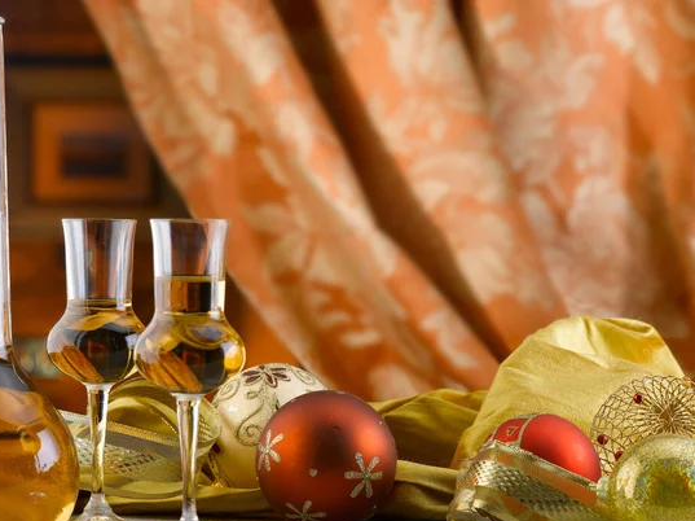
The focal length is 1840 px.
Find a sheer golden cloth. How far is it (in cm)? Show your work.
Location: (452, 415)
Edges: (114, 500), (669, 357)
Apparent span = √((669 - 114)² + (500 - 357)²) = 573 px
True span ≈ 37.8 cm
Depth = focal length × true span / apparent span = 1840 × 37.8 / 573 = 121.4 cm
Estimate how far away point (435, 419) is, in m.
1.244
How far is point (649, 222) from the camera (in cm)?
156.4
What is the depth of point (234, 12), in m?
1.538
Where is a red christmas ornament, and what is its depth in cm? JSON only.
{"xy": [326, 462], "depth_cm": 103.7}
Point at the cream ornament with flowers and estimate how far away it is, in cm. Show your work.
Location: (251, 416)
Edges: (215, 477), (284, 363)
Apparent span = √((284 - 215)² + (477 - 363)²) = 133 px
True span ≈ 8.4 cm
Depth = focal length × true span / apparent span = 1840 × 8.4 / 133 = 116.2 cm
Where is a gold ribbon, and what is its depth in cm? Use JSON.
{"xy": [528, 498], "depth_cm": 102.5}
